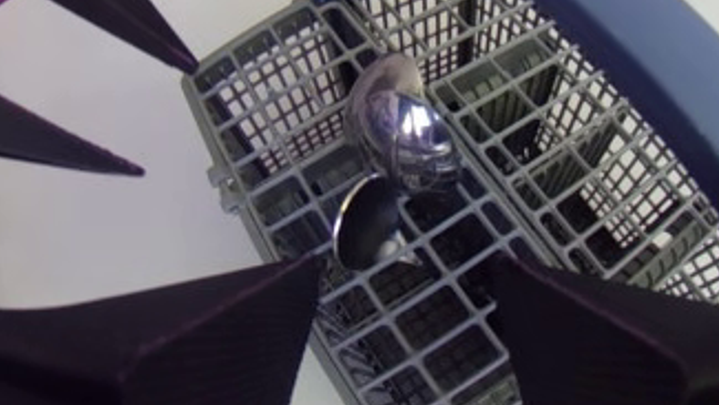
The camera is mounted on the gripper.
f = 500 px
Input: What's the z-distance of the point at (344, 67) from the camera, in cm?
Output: The camera is 18.5cm from the point at (344, 67).
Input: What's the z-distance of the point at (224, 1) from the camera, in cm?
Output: The camera is 36.9cm from the point at (224, 1).
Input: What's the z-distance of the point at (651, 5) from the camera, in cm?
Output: The camera is 5.8cm from the point at (651, 5).
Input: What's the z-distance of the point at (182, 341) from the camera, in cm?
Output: The camera is 6.2cm from the point at (182, 341).
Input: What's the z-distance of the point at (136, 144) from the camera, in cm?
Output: The camera is 32.8cm from the point at (136, 144).
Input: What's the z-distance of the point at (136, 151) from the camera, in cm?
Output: The camera is 32.6cm from the point at (136, 151).
